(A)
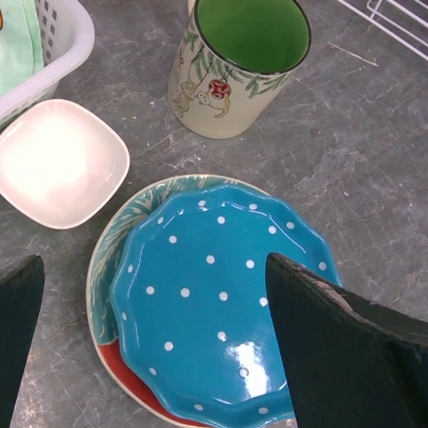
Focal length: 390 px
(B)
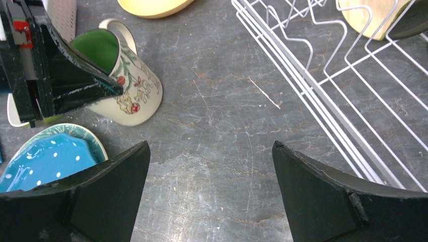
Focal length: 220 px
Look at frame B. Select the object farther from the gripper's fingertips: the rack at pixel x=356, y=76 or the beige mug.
rack
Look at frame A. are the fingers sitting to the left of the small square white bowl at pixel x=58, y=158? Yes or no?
No
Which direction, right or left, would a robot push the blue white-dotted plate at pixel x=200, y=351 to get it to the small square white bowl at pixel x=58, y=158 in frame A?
left
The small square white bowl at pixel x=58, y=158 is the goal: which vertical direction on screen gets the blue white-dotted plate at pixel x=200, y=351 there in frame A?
up
